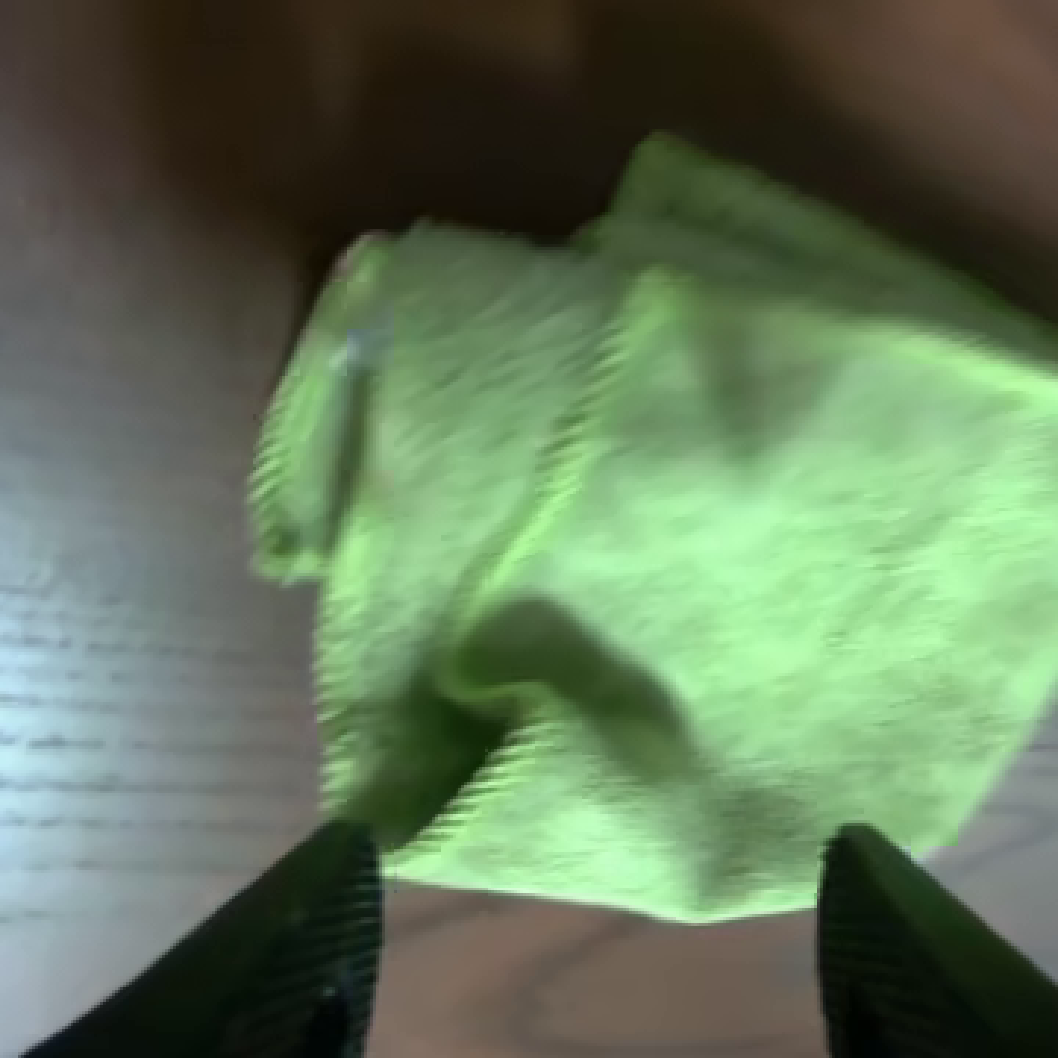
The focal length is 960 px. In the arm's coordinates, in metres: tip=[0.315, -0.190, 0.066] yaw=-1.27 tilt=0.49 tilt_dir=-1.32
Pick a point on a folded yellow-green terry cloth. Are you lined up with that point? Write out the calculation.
Folded yellow-green terry cloth: at (730, 559)
Going straight down, the gripper lands at: (426, 636)
Offset right in the picture ≈ 0.045 m
Offset up in the picture ≈ 0.004 m
Picture right, in the arm's axes = (cos(yaw), sin(yaw)) = (cos(-1.27), sin(-1.27)) = (0.296, -0.955)
Picture up, in the arm's axes = (-sin(yaw), cos(yaw)) = (0.955, 0.296)
Move = offset right × picture right + offset up × picture up = 0.045 × (0.296, -0.955) + 0.004 × (0.955, 0.296) = (0.017, -0.042) m
Goal = tip + move = (0.315, -0.190) + (0.017, -0.042) = (0.332, -0.232) m
Length of the move = √(0.017² + (-0.042)²) = 0.045 m
Lined up (within 0.02 m)? 0.045 ≥ 0.02, so no
